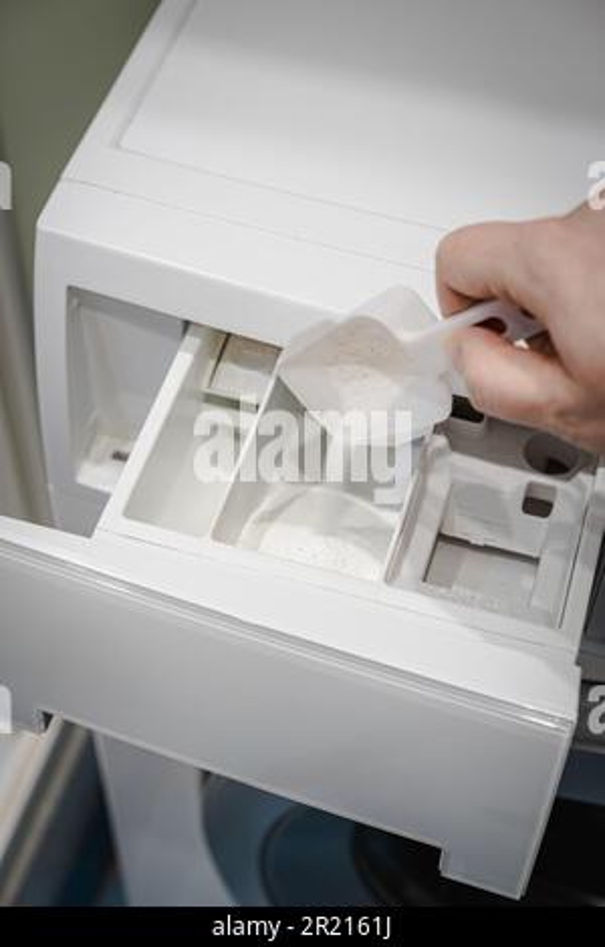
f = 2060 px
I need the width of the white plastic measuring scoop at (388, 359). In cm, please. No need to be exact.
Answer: 7 centimetres
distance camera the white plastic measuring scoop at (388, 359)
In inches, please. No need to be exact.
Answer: 40 inches
